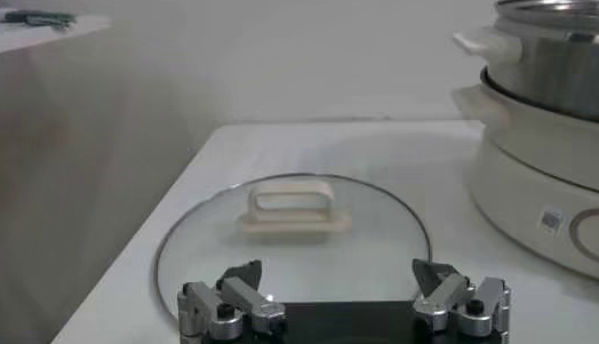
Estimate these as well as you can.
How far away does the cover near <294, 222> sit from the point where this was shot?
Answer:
38.8cm
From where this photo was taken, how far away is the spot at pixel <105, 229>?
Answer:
87.1cm
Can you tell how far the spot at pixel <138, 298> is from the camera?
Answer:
34.8cm
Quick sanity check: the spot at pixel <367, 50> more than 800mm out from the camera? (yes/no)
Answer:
no
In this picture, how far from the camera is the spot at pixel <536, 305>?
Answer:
30.6cm
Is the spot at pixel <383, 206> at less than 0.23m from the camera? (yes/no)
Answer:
no
